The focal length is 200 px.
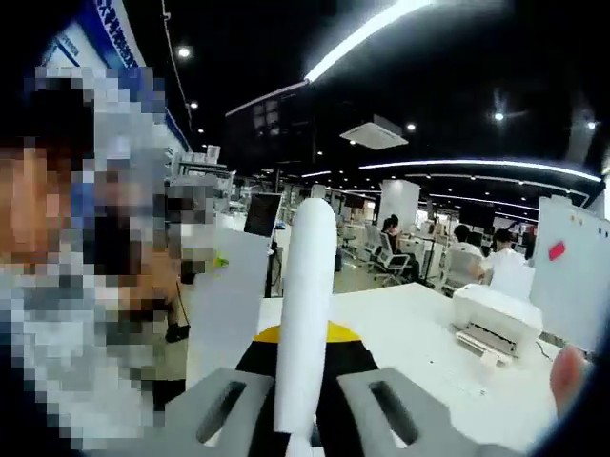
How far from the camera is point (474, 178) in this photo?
12.572 ft

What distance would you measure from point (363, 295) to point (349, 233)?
4.17m

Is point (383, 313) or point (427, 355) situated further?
point (383, 313)

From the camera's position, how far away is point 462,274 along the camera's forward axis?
1850 mm

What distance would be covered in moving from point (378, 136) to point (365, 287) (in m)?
2.53

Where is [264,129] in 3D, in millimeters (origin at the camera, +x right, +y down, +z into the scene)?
(-187, -459, 801)

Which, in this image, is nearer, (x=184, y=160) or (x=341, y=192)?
(x=184, y=160)

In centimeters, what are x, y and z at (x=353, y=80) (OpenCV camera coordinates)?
(62.1, -200.5, 205.1)

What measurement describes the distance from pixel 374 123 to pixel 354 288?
2564 mm

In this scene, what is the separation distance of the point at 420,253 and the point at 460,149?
2333mm

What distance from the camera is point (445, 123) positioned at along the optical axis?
2.33 meters

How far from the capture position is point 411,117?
257.2 cm

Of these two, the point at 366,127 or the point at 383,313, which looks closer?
the point at 383,313

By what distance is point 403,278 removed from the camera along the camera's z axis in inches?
122.71

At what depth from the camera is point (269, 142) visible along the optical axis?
809 millimetres

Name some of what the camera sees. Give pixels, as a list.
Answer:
- printer [496, 324]

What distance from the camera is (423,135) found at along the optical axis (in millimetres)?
3002

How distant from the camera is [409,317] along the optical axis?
659mm
